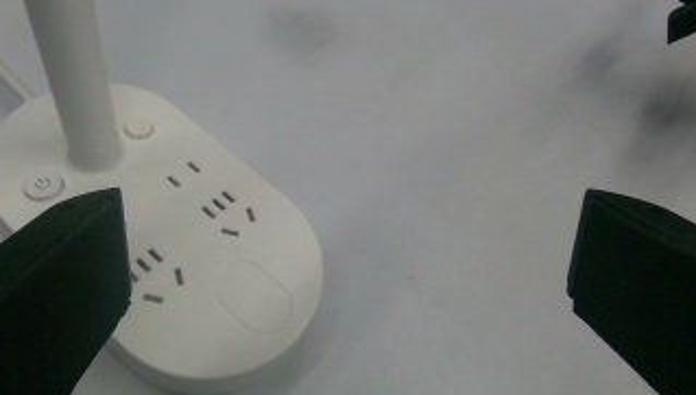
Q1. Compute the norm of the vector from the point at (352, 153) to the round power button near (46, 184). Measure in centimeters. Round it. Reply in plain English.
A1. The distance from the point at (352, 153) to the round power button near (46, 184) is 17 cm.

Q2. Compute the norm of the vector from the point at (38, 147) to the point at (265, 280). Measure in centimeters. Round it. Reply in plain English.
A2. The distance from the point at (38, 147) to the point at (265, 280) is 13 cm.

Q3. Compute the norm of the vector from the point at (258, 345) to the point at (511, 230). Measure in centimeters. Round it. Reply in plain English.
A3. The distance from the point at (258, 345) to the point at (511, 230) is 18 cm.

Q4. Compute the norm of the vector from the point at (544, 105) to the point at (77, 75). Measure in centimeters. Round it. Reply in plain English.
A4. The distance from the point at (544, 105) to the point at (77, 75) is 33 cm.

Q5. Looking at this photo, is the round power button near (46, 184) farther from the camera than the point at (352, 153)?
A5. no

